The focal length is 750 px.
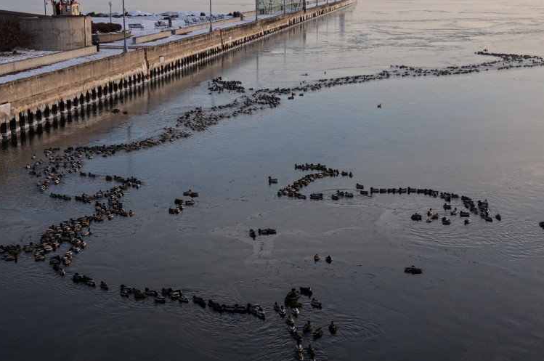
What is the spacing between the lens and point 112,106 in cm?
5055

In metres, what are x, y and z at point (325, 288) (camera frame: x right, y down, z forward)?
(1.49, 3.01, 20.91)

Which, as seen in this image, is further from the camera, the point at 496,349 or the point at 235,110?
the point at 235,110

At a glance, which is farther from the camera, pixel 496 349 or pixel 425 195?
pixel 425 195

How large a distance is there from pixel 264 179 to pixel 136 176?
212 inches

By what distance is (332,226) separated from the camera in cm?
2547

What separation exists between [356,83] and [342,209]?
32.9 meters

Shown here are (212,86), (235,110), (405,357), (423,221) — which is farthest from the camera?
(212,86)

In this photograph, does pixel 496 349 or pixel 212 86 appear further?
pixel 212 86

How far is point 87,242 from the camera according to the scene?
79.7 ft

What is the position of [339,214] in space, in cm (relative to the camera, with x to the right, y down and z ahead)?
(242, 122, 2668)

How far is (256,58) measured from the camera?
260ft

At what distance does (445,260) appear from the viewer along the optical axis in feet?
74.0

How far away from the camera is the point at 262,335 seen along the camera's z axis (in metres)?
18.5

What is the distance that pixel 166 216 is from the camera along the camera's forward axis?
87.8 feet

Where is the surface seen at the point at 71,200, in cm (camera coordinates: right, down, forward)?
(-747, 73, 2830)

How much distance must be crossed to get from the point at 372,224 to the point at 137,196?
928 centimetres

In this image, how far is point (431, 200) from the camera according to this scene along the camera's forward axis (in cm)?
2798

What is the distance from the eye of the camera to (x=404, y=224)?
83.6 feet

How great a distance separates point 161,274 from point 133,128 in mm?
21947

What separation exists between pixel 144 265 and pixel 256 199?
6984 mm

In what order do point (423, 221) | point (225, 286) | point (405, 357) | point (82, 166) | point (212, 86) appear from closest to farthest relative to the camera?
point (405, 357) → point (225, 286) → point (423, 221) → point (82, 166) → point (212, 86)

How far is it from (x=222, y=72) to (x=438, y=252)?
154 ft
